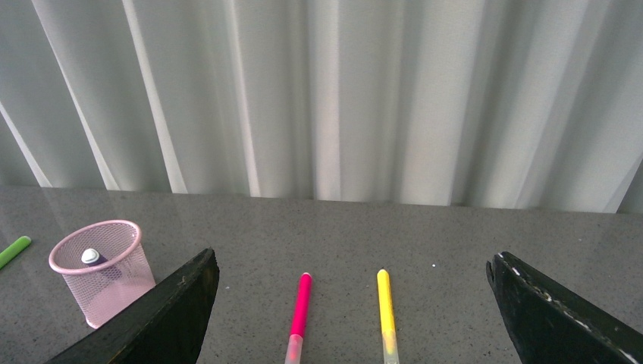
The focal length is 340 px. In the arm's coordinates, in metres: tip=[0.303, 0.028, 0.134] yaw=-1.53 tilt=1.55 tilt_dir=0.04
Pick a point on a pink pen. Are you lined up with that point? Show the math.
Pink pen: pixel (296, 341)
Going straight down, the gripper lands: below the picture
Gap right in the picture ≈ -0.050 m
Gap up in the picture ≈ 0.123 m
Picture right, in the arm's axes = (cos(yaw), sin(yaw)) = (cos(-1.53), sin(-1.53)) = (0.041, -0.999)
Picture up, in the arm's axes = (-sin(yaw), cos(yaw)) = (0.999, 0.041)
Move = gap right × picture right + gap up × picture up = -0.050 × (0.041, -0.999) + 0.123 × (0.999, 0.041) = (0.121, 0.055) m
Target = tip + move = (0.303, 0.028) + (0.121, 0.055) = (0.424, 0.083) m
Length of the move = √(0.121² + 0.055²) = 0.133 m
Lined up (within 0.02 m)? 0.133 ≥ 0.02, so no
